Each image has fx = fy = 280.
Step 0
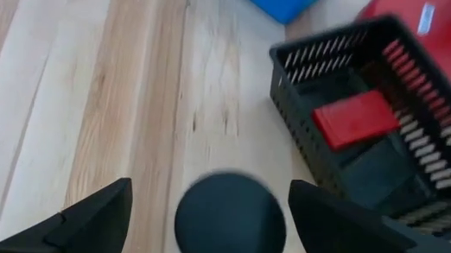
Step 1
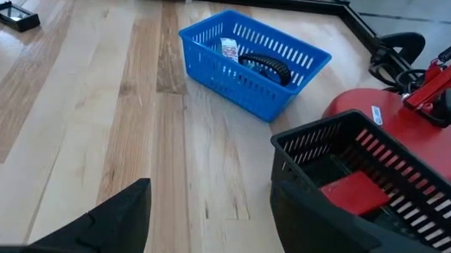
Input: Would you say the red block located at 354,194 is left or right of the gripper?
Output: right
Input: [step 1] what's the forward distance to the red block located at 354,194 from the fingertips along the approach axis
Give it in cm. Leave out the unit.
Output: 12
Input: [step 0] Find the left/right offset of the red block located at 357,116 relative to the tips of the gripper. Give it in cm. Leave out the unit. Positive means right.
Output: +13
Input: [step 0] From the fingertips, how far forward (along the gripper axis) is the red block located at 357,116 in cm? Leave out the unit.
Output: 12
